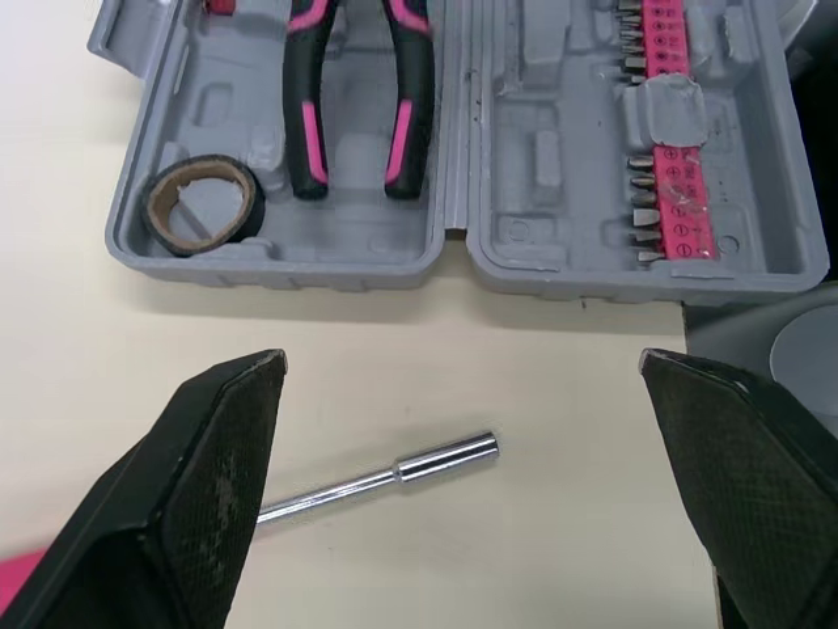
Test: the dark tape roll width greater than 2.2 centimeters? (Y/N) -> Y.
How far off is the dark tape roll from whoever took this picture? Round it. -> 19 centimeters.
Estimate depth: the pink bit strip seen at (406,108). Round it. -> 18 centimeters.
